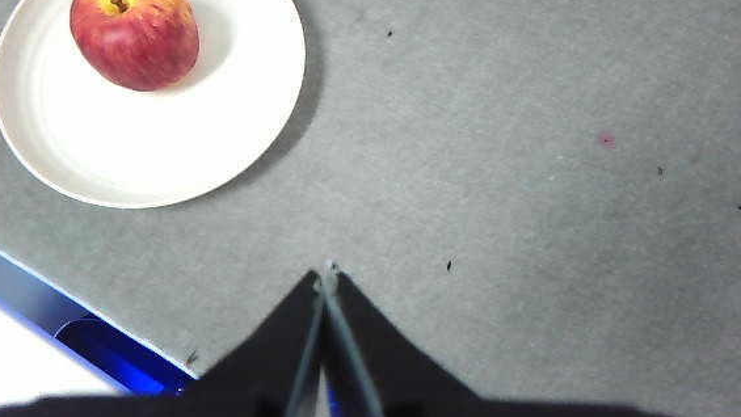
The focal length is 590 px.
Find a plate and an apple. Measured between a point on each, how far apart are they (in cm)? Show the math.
Plate: pixel (104, 143), depth ≈ 38.7 cm
Apple: pixel (133, 25), depth ≈ 34.4 cm
Difference in the image plane ≈ 7.5 cm
Depth difference = 38.7 − 34.4 = 4.3 cm
Distance = √(difference in the image plane² + depth difference²) = √(7.5² + 4.3²) = 8.6 cm
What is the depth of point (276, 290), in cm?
36.0
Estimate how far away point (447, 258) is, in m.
0.363
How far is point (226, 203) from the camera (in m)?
0.379
